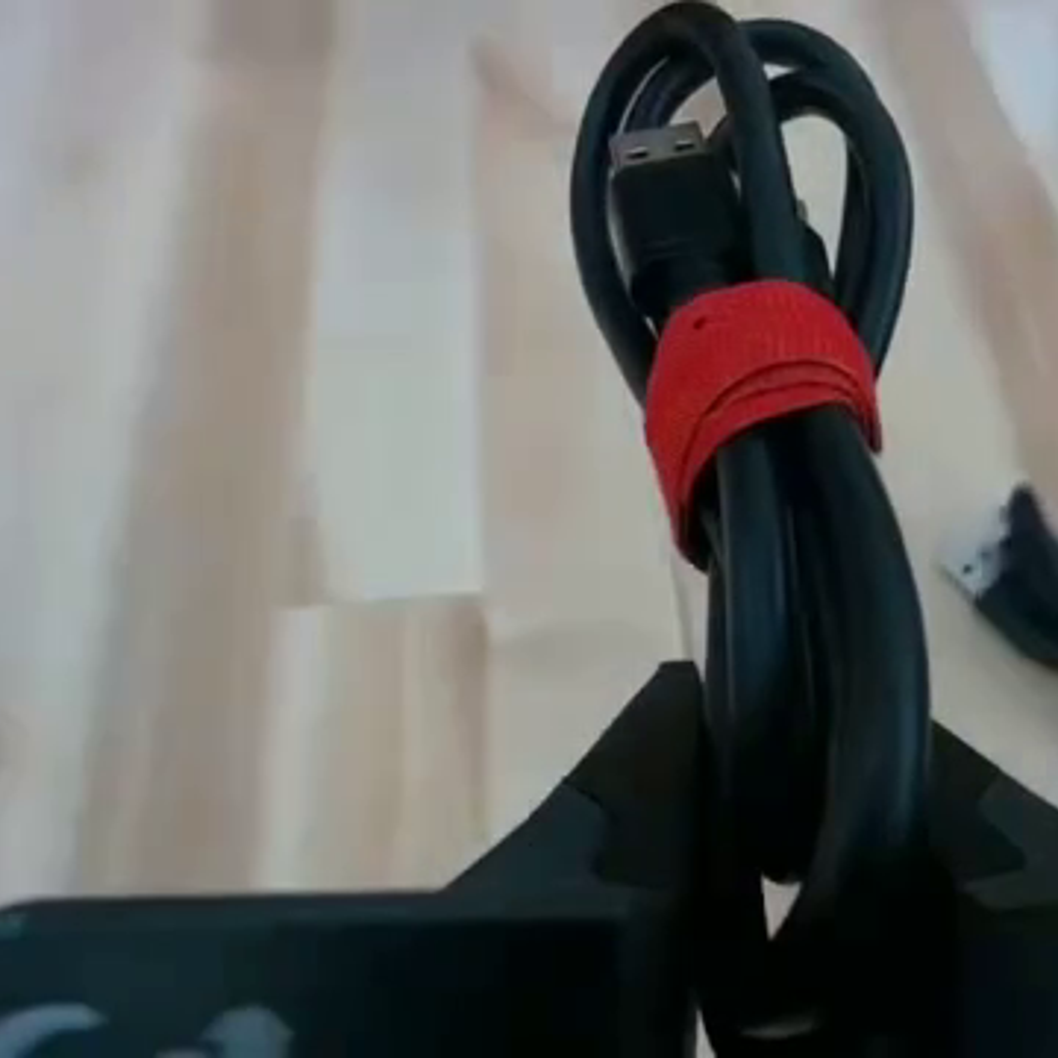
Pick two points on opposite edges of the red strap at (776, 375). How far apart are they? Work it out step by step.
Physical size: about 2.3 cm
Edges: (650, 446), (856, 332)
Size in the image = sqrt((856 - 650)^2 + (446 - 332)^2) = 235 px
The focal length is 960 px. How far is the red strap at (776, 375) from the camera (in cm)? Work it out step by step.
Distance = focal length * physical size / size in the image = 960 * 2.3 / 235 = 9.4 cm
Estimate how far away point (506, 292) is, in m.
0.26
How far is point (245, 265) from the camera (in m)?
0.25
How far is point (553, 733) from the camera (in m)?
0.20
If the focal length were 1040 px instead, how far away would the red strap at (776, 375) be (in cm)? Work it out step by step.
Distance = focal length * physical size / size in the image = 1040 * 2.3 / 235 = 10.2 cm
